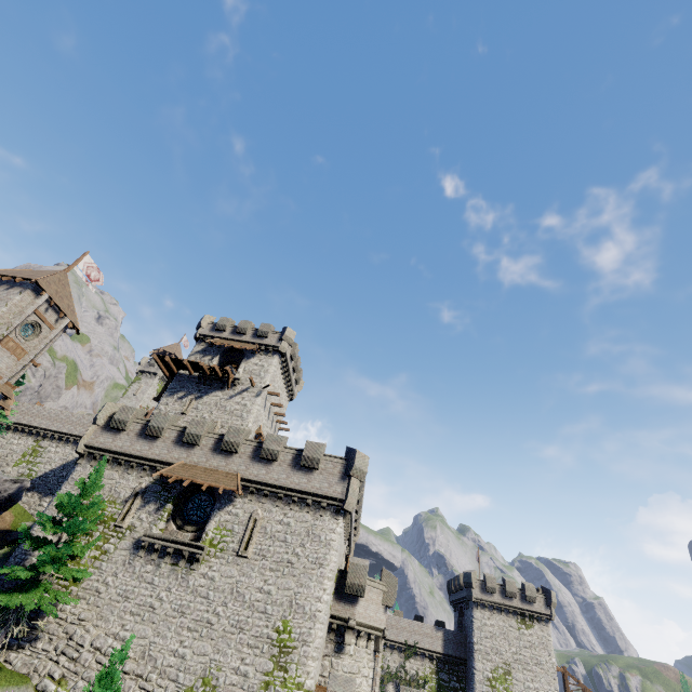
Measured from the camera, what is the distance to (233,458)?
2484 centimetres

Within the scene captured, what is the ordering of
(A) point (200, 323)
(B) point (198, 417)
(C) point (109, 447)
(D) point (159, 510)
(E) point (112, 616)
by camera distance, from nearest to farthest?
(E) point (112, 616), (D) point (159, 510), (C) point (109, 447), (B) point (198, 417), (A) point (200, 323)

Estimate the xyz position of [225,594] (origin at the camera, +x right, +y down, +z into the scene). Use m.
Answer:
(-7.00, 14.40, 20.08)

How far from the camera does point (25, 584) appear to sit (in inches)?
675

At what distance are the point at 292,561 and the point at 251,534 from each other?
3.11 m

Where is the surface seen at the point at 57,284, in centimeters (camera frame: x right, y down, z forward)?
(-3014, -639, 3619)

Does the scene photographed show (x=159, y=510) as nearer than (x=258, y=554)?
No

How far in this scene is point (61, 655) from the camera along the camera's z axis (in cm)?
1789

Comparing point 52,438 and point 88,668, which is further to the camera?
point 52,438

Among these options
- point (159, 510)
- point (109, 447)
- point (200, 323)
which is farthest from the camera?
point (200, 323)

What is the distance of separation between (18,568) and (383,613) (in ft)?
70.8

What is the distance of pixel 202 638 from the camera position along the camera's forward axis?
61.7 ft

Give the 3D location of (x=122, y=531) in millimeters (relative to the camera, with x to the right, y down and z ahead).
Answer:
(-14318, 11891, 22188)

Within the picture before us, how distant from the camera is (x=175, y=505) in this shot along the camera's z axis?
23562 mm

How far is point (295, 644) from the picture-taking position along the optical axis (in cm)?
1864

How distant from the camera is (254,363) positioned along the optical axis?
1481 inches

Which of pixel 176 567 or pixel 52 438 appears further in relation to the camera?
pixel 52 438

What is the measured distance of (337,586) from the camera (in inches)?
938

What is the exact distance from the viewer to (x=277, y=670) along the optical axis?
1798 centimetres

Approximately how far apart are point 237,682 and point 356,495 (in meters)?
11.1

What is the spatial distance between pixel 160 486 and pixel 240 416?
1026 centimetres

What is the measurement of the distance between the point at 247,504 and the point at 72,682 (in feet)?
36.2

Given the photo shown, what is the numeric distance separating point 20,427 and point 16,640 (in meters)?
31.6
